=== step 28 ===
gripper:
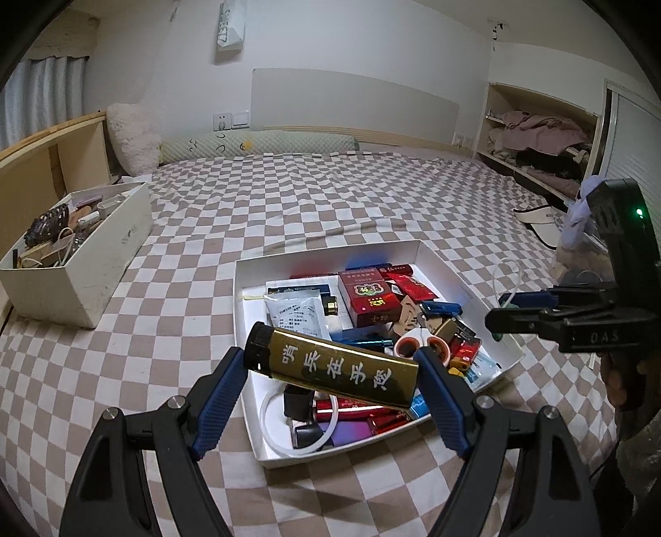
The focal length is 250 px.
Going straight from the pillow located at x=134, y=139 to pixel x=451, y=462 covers 113.8 centimetres.
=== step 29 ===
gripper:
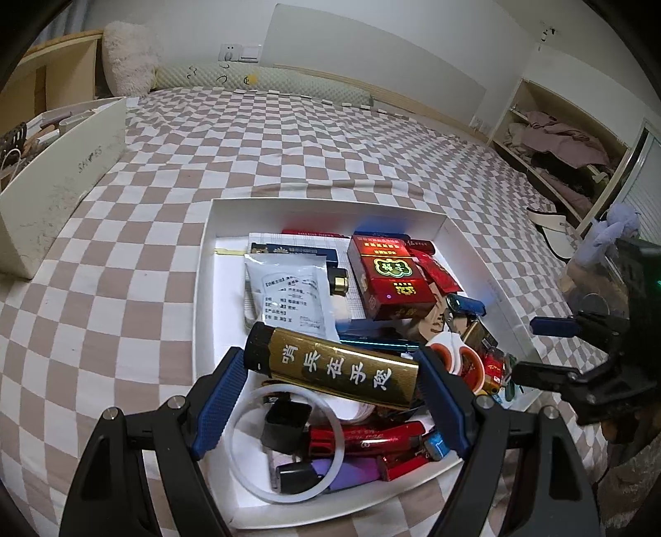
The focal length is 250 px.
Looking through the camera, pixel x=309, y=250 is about 23.4 centimetres away.
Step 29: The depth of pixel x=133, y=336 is 16.0 centimetres.
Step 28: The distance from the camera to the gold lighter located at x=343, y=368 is 10.3 centimetres.
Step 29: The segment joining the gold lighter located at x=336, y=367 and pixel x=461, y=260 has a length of 28.7 centimetres.
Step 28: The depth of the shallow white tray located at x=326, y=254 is 38.1 centimetres.
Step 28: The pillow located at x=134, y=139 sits 59.2 centimetres from the camera.
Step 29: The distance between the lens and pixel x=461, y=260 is 31.3 centimetres.
